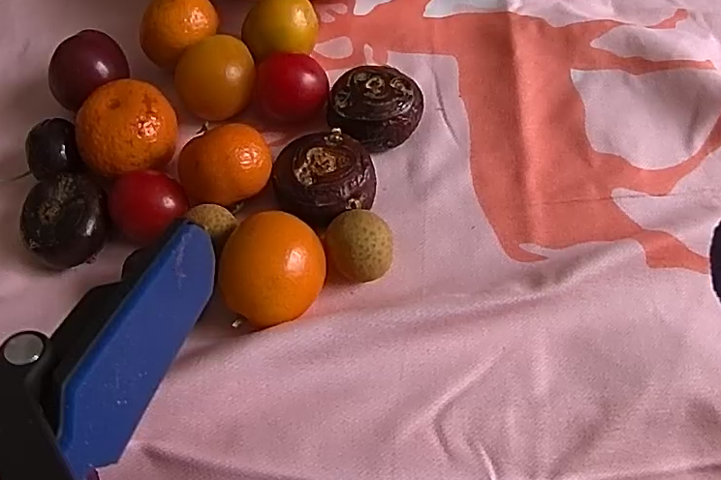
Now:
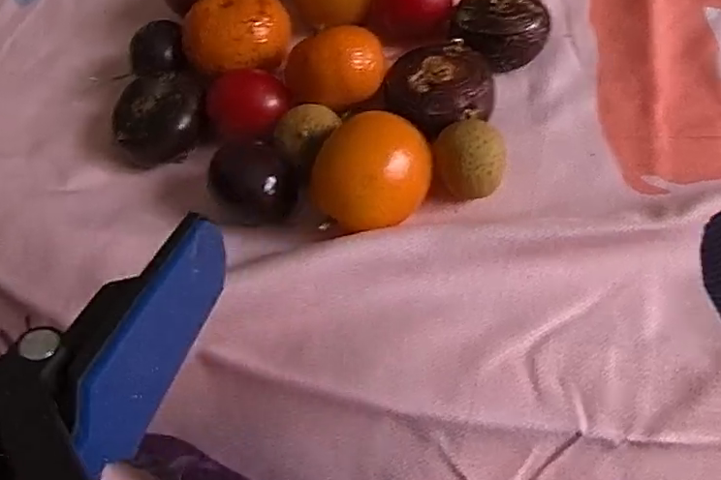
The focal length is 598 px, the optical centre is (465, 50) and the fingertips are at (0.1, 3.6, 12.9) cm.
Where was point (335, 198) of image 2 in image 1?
[243, 297]
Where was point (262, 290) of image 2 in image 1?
[191, 389]
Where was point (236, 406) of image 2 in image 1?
out of view
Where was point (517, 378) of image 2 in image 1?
[430, 443]
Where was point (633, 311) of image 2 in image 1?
[524, 372]
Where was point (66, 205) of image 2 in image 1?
out of view
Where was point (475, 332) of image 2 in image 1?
[385, 407]
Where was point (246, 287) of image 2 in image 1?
[177, 388]
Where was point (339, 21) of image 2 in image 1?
[223, 115]
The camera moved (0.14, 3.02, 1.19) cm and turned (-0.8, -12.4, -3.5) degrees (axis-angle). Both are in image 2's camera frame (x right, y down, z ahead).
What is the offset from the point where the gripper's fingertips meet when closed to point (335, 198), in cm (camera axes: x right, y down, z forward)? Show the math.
Match in image 1: (243, 297)
Lens distortion: too large to triangulate
Estimated depth ≈ 17.4 cm
Right of the camera ≈ -3.9 cm
Down from the camera ≈ 4.5 cm
From the fingertips = (right, down, depth) - fingertips = (-3.9, 4.5, 17.4) - (0.1, 3.6, 12.9) = (-4.0, 0.9, 4.5) cm
If I closed now, would that point be between the fingertips? no
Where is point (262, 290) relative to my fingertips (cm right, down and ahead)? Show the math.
Match in image 1: (191, 389)
Lens distortion: too large to triangulate
Estimated depth ≈ 16.4 cm
Right of the camera ≈ -6.2 cm
Down from the camera ≈ 7.3 cm
From the fingertips = (right, down, depth) - fingertips = (-6.2, 7.3, 16.4) - (0.1, 3.6, 12.9) = (-6.3, 3.7, 3.5) cm
If I closed now, would that point be between the fingertips? no
